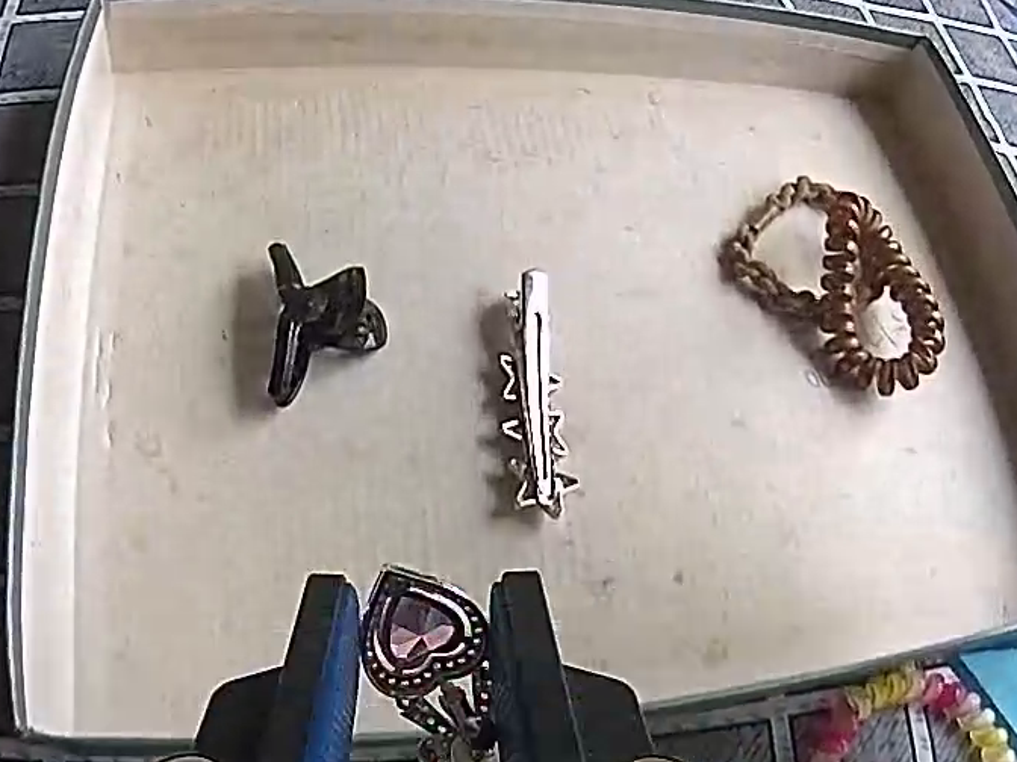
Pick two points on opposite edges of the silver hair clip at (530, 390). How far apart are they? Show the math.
Actual size ≈ 5.7 cm
Edges: (517, 292), (547, 513)
Apparent size = √((547 − 517)² + (513 − 292)²) = 223 px
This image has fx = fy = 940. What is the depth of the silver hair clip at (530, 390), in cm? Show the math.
Distance from the camera = focal length × actual size ÷ apparent size = 940 × 5.7 ÷ 223 = 24.0 cm
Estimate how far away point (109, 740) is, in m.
0.155
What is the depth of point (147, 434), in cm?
22.1
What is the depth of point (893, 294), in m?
0.256
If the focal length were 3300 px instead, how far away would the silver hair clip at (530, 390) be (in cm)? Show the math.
Distance from the camera = focal length × actual size ÷ apparent size = 3300 × 5.7 ÷ 223 = 84.3 cm
